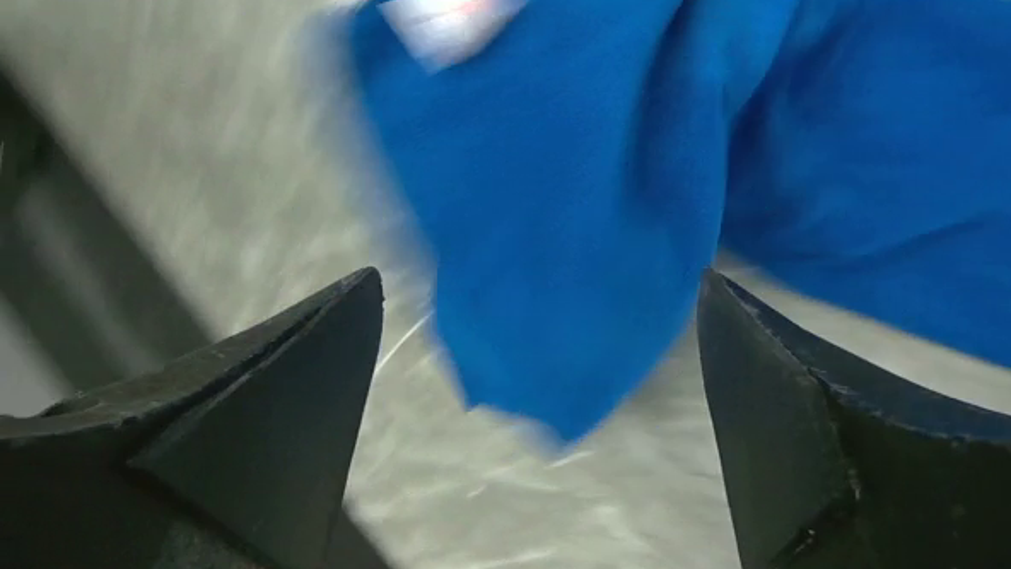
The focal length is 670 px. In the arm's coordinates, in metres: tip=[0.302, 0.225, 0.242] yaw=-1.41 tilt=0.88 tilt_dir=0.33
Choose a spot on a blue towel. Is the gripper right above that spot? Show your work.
Blue towel: pixel (847, 120)
Going straight down, the gripper lands at: (634, 231)
Gap right in the picture ≈ 0.108 m
Gap up in the picture ≈ 0.058 m
Picture right, in the arm's axes = (cos(yaw), sin(yaw)) = (cos(-1.41), sin(-1.41)) = (0.160, -0.987)
Picture up, in the arm's axes = (-sin(yaw), cos(yaw)) = (0.987, 0.160)
Move = gap right * picture right + gap up * picture up = 0.108 * (0.160, -0.987) + 0.058 * (0.987, 0.160) = (0.075, -0.097) m
Target = tip + move = (0.302, 0.225) + (0.075, -0.097) = (0.377, 0.128) m
Length of the move = sqrt(0.075^2 + (-0.097)^2) = 0.123 m
Lined up (within 0.02 m)? 0.123 >= 0.02, so no
